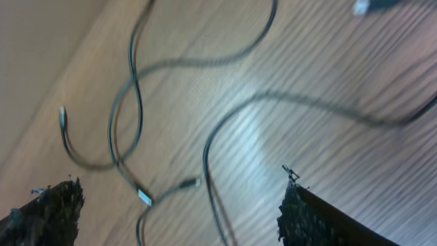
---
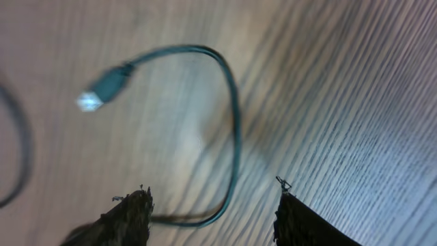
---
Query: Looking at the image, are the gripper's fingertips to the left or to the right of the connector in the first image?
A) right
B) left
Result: B
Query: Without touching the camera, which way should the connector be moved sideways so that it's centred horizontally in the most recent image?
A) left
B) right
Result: B
